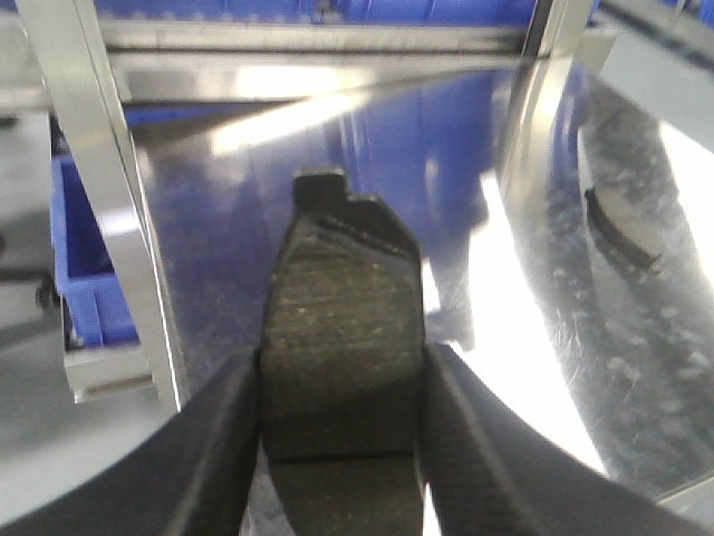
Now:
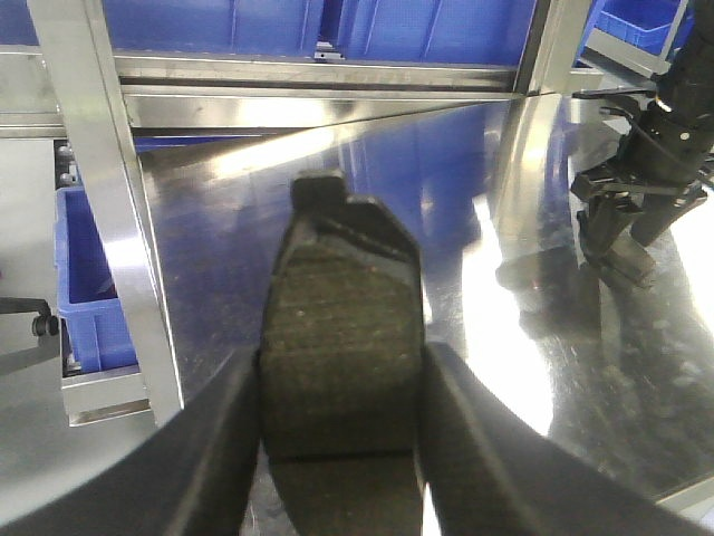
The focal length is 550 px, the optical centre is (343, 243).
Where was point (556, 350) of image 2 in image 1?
[561, 340]
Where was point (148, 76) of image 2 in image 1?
[138, 43]
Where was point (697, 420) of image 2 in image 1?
[704, 415]
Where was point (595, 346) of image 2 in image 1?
[600, 336]
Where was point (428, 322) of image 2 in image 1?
[432, 313]
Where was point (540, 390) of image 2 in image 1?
[544, 383]
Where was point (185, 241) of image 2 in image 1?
[180, 224]
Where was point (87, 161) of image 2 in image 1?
[76, 135]
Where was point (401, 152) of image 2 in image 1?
[404, 124]
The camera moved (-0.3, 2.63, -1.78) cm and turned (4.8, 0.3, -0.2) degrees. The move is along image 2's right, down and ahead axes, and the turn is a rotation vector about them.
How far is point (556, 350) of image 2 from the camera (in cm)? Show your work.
In image 1: (561, 340)
Lens distortion: small
With the camera's turn undone = (561, 340) rotated by (-4.8, -0.3, 0.2) degrees = (561, 389)
Disparity in y = 389 - 350 = 39 px
Pixels from centre = 389 - 243 = 146 px
Depth = (focal length · move down - pixels from centre · move ahead) / disparity = (550 · 2.63 - 146 · (-1.78)) / 39 = (1446.5 - (-259.88)) / 39 = 1706.38 / 39 = 43.8 cm
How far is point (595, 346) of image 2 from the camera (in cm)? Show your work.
In image 1: (600, 336)
Lens distortion: small
With the camera's turn undone = (600, 336) rotated by (-4.8, -0.3, 0.2) degrees = (601, 385)
Disparity in y = 385 - 346 = 39 px
Pixels from centre = 385 - 243 = 142 px
Depth = (focal length · move down - pixels from centre · move ahead) / disparity = (550 · 2.63 - 142 · (-1.78)) / 39 = (1446.5 - (-252.76)) / 39 = 1699.26 / 39 = 43.6 cm
